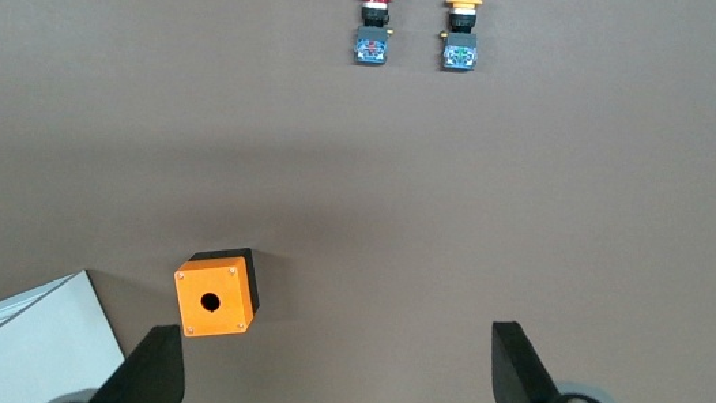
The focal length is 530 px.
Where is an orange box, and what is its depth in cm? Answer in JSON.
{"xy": [215, 285], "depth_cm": 58.1}
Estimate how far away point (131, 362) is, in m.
0.127
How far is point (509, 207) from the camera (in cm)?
62.4
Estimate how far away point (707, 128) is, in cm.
60.3
